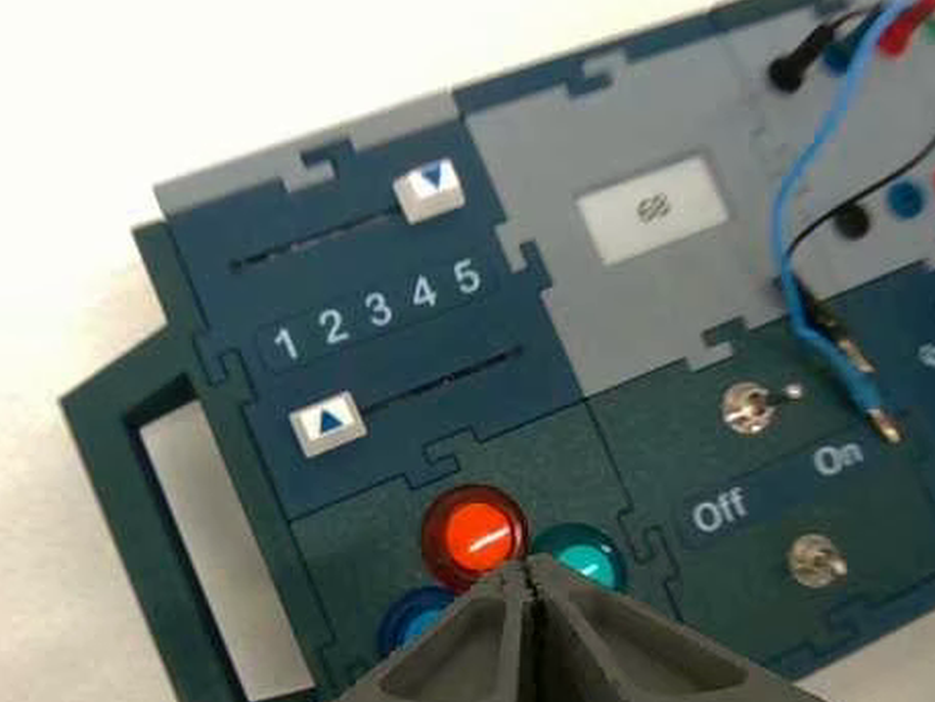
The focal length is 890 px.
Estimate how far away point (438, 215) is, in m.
0.284
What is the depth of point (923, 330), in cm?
30.7
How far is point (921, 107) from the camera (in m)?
0.320
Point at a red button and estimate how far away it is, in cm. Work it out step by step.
Pixel: (473, 520)
Endpoints: (424, 558), (516, 505)
Apparent size = √((516 - 424)² + (558 - 505)²) = 106 px
True size ≈ 3.2 cm
Depth = focal length × true size / apparent size = 890 × 3.2 / 106 = 26.9 cm
